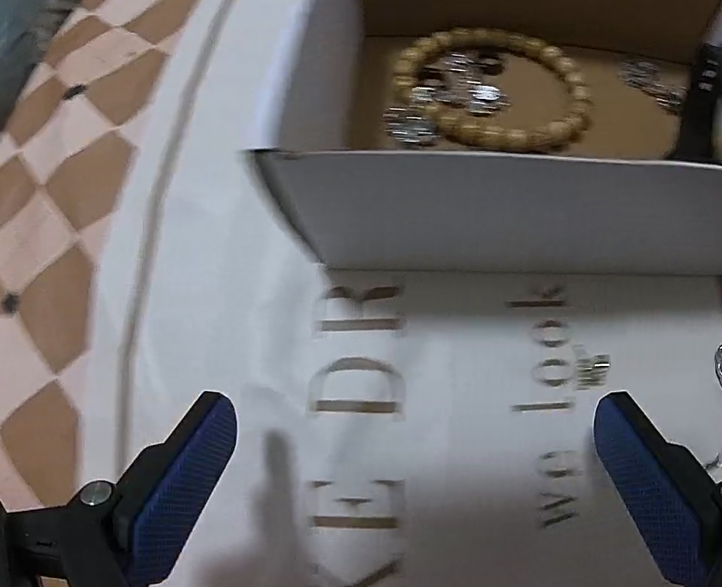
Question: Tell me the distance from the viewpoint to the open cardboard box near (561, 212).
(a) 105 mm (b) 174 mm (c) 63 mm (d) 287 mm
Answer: (a)

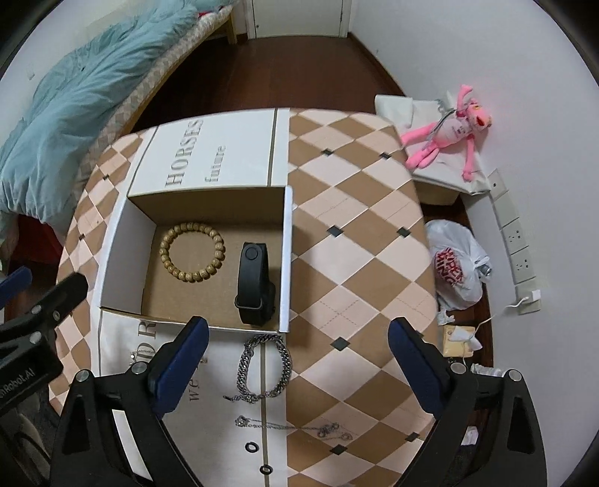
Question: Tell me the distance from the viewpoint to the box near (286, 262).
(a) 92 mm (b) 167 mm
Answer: (b)

